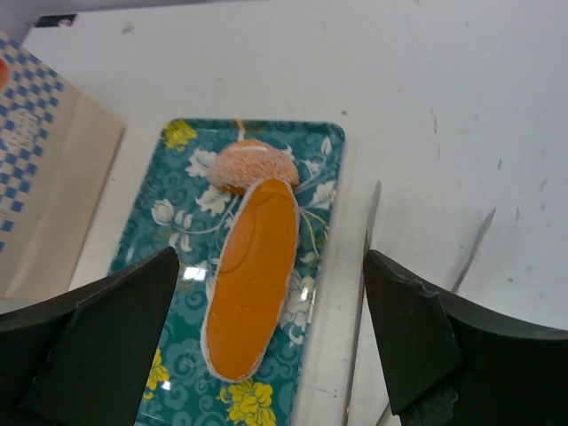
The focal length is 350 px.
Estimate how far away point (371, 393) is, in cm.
32.6
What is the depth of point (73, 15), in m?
0.709
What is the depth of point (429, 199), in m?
0.378
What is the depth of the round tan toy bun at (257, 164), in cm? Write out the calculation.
True size ≈ 10.2 cm
Endpoints: (208, 170), (292, 160)
Size in pixels = √((292 − 208)² + (170 − 160)²) = 85 px
Depth = focal length × true size ÷ size in pixels = 350 × 10.2 ÷ 85 = 42.0 cm
